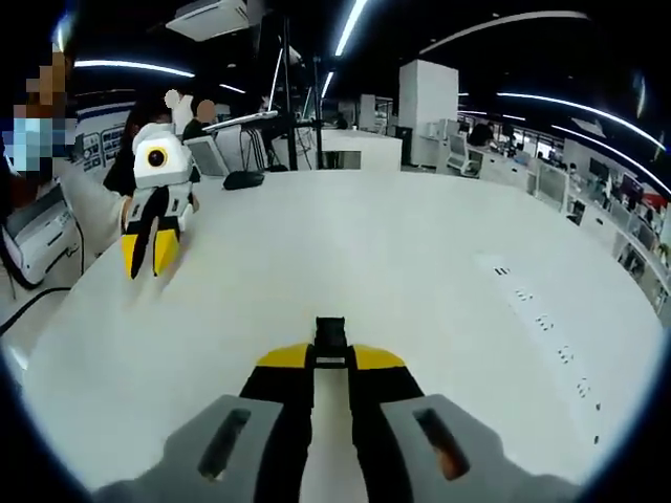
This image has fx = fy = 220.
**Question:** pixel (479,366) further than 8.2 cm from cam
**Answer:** yes

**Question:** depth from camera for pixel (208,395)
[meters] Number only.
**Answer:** 0.099

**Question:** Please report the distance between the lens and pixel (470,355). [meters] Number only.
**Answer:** 0.122

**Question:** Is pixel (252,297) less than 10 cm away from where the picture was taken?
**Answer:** no

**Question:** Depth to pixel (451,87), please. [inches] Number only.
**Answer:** 135.3

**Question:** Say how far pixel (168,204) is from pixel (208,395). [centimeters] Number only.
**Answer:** 20.8

